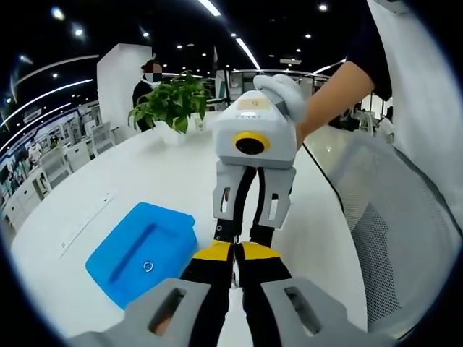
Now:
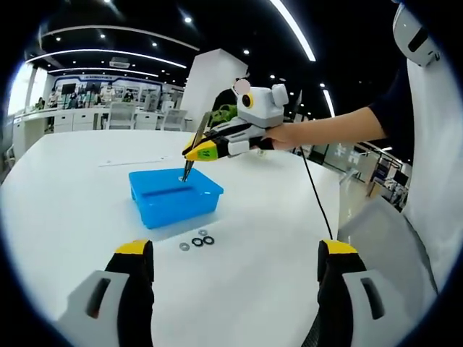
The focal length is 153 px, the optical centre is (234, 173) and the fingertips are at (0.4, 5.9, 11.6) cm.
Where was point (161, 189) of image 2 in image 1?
[123, 255]
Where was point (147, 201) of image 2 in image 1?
[119, 283]
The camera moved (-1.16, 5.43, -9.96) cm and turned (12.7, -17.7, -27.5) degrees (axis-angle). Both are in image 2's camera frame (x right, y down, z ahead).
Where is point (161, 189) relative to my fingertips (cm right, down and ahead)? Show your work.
Match in image 1: (123, 255)
Lens distortion: significant, but it mostly cancels in the depth
With the camera's turn undone = (123, 255) rotated by (-12.7, 17.7, 27.5) degrees = (147, 234)
Disparity in y = 234 − 189 = 45 px
Pixels from centre = 234 − 173 = 61 px
Depth = (focal length × move down − pixels from centre × move ahead) ÷ disparity = (153 × 5.43 − 61 × (-9.96)) ÷ 45 = (830.79 − (-607.56)) ÷ 45 = 1438.35 ÷ 45 = 32.0 cm
Right of the camera ≈ -16.6 cm
Down from the camera ≈ 3.5 cm
From the fingertips = (right, down, depth) − fingertips = (-16.6, 3.5, 32.0) − (0.4, 5.9, 11.6) = (-17.0, -2.4, 20.4) cm
Between the fingers? no
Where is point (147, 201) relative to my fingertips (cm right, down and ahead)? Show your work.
Match in image 1: (119, 283)
Lens distortion: too large to triangulate
Depth by eye ≈ 27.0 cm
Right of the camera ≈ -17.5 cm
Down from the camera ≈ 5.5 cm
From the fingertips = (right, down, depth) − fingertips = (-17.5, 5.5, 27.0) − (0.4, 5.9, 11.6) = (-17.9, -0.4, 15.4) cm
Between the fingers? no
